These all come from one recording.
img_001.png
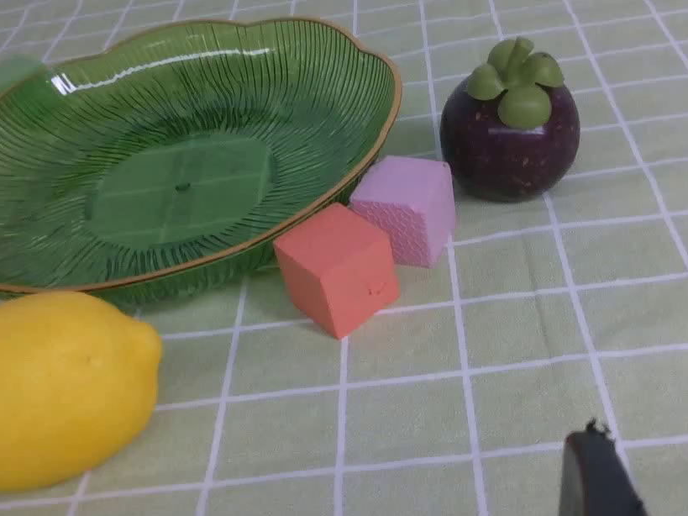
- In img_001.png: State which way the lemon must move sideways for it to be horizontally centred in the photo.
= right
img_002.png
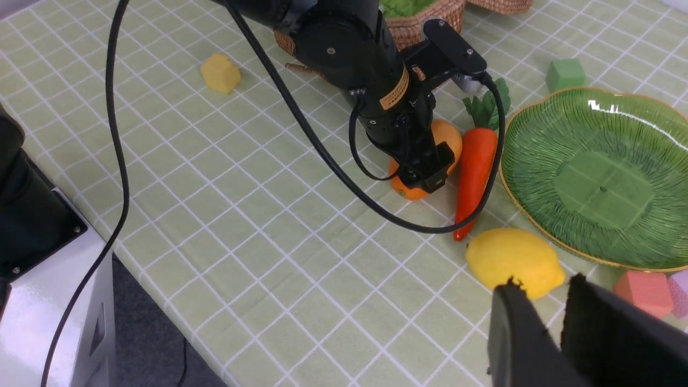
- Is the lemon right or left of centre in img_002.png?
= right
